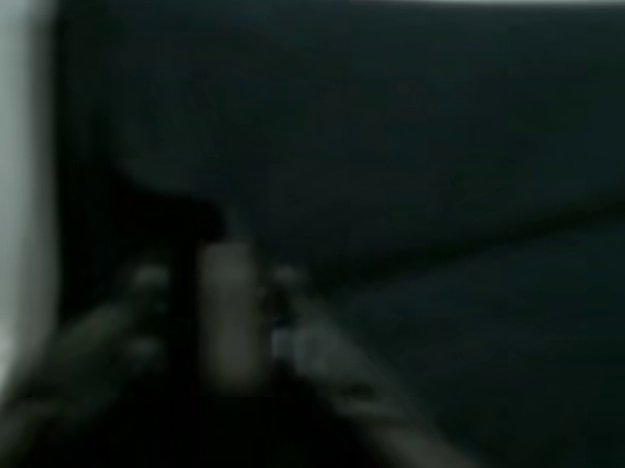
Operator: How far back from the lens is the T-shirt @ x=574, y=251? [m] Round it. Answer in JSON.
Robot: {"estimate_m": 0.22}
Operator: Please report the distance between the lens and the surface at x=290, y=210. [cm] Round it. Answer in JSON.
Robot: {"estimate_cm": 19}
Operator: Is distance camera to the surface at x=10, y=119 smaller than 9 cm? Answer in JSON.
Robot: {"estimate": false}
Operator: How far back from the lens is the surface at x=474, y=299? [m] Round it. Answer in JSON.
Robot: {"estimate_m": 0.21}
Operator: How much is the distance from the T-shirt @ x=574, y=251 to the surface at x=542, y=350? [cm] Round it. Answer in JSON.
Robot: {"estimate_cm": 3}
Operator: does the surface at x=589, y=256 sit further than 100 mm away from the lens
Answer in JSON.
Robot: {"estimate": true}
